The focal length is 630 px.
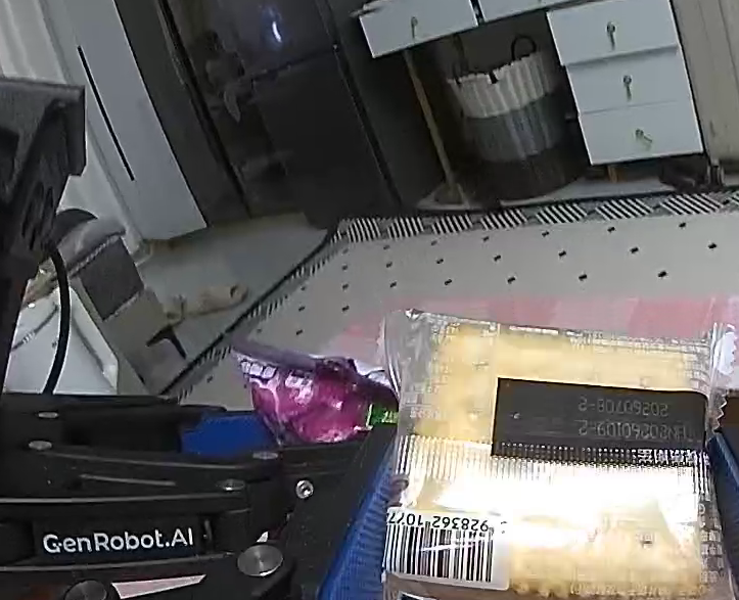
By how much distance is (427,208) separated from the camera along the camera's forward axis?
9.087 feet

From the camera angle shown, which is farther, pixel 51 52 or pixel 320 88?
pixel 51 52

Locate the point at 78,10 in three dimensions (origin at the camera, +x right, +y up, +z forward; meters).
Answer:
(-1.998, 1.741, 3.415)

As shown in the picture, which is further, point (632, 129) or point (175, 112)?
point (175, 112)

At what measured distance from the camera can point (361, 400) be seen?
0.672 ft

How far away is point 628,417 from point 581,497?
18mm

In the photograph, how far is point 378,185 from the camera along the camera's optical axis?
278.9 cm

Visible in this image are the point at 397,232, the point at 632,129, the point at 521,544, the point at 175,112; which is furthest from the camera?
the point at 175,112

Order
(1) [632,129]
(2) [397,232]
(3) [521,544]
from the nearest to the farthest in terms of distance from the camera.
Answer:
(3) [521,544]
(1) [632,129]
(2) [397,232]

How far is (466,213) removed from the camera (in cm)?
255.7

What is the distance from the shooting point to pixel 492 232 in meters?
2.280

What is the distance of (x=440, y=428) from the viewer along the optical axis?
117 millimetres

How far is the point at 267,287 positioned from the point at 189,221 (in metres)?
1.434

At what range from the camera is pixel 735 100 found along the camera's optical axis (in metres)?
1.757

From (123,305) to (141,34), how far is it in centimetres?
194.2

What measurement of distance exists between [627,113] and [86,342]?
6.157 feet

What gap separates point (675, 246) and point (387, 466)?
1.807 metres

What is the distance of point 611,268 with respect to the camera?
5.677 feet

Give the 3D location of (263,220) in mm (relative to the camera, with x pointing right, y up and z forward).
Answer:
(-642, 457, 3675)

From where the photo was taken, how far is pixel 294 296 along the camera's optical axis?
2.543m

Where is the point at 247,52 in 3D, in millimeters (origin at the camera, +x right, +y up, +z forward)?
(-641, 1152, 2832)

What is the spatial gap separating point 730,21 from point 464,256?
1221mm
